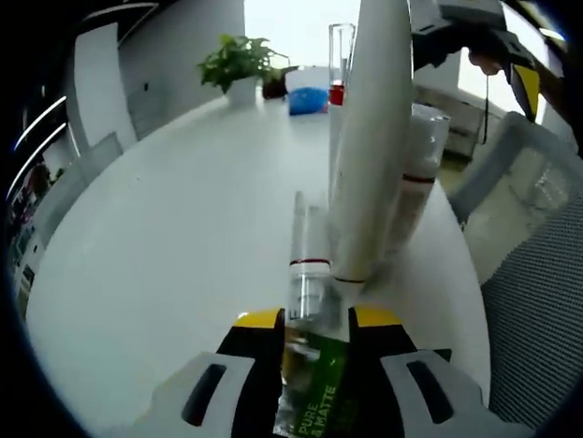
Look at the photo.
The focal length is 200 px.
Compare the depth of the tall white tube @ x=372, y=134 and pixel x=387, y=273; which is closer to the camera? The tall white tube @ x=372, y=134.
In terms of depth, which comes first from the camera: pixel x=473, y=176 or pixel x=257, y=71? Pixel x=473, y=176.
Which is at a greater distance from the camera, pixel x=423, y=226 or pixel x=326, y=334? Pixel x=423, y=226.
